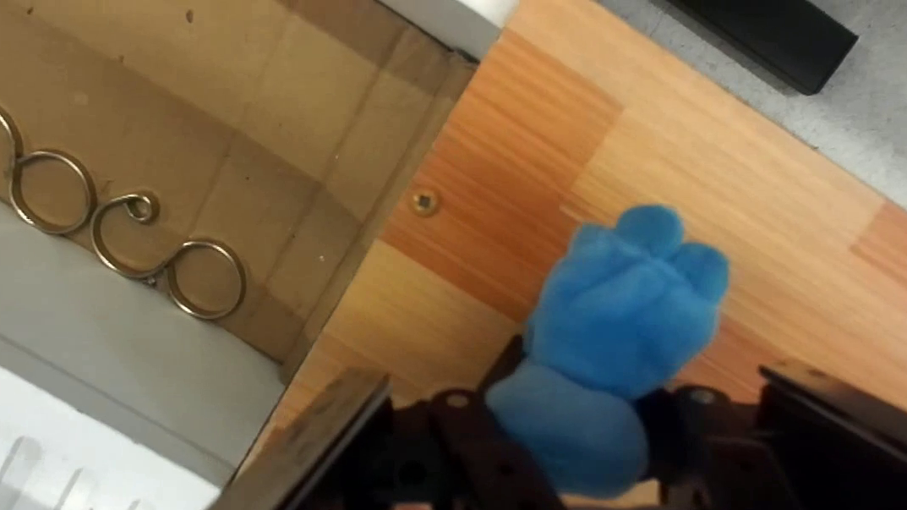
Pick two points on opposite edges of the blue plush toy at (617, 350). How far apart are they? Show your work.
Physical size ≈ 3.0 cm
Opposite edges: (536, 309), (670, 378)
Size in pixels = √((670 − 536)² + (378 − 309)²) = 151 px
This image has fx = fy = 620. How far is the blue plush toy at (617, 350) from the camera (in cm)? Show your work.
Distance from the camera = focal length × physical size / size in pixels = 620 × 3.0 / 151 = 12.3 cm
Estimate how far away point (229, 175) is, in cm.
27.3
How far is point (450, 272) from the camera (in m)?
0.171
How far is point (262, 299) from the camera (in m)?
0.287
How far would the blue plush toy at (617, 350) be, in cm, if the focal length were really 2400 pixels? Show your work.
Distance from the camera = focal length × physical size / size in pixels = 2400 × 3.0 / 151 = 47.7 cm
